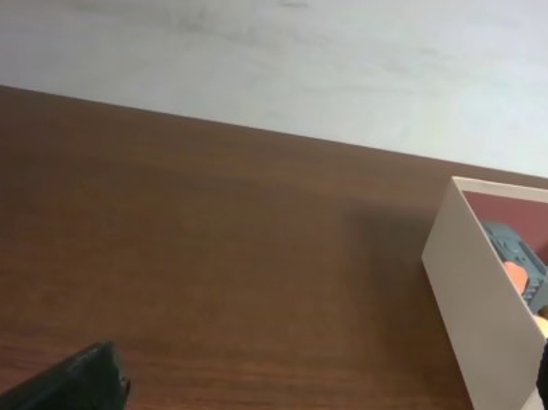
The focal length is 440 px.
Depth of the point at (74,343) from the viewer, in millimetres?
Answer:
296
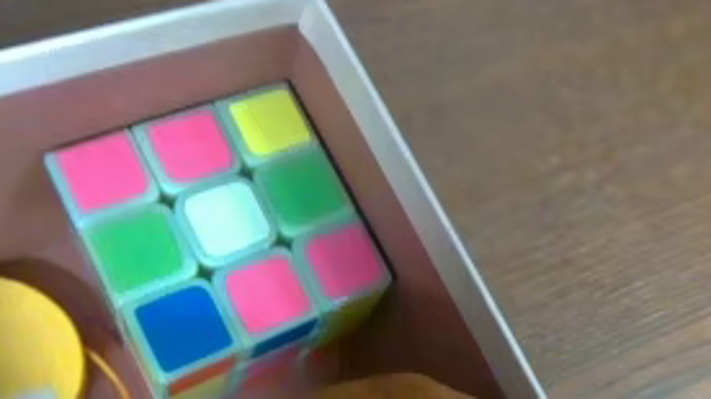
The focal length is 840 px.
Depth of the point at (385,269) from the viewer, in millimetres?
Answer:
198
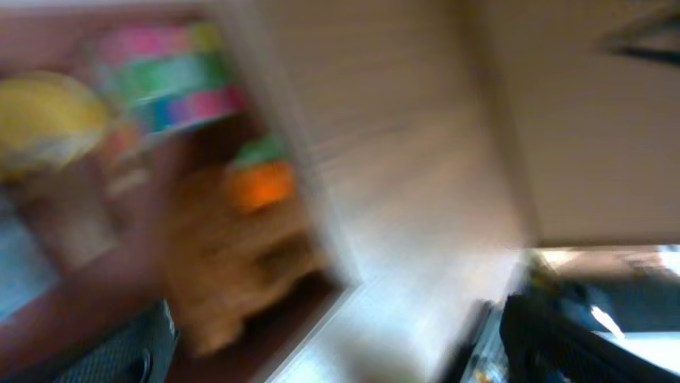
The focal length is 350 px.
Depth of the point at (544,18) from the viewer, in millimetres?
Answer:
659
